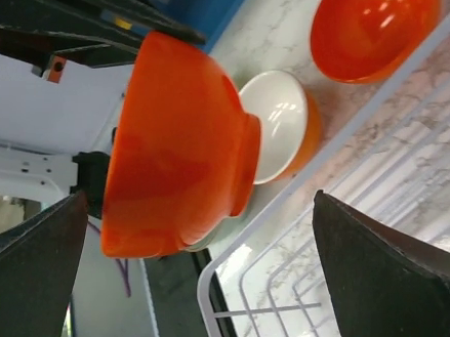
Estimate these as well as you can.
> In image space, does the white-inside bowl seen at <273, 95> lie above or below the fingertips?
above
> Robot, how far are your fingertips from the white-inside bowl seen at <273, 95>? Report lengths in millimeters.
299
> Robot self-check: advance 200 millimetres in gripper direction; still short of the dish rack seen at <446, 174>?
no
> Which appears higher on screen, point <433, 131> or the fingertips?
point <433, 131>
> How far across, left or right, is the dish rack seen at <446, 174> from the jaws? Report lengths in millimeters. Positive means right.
+186
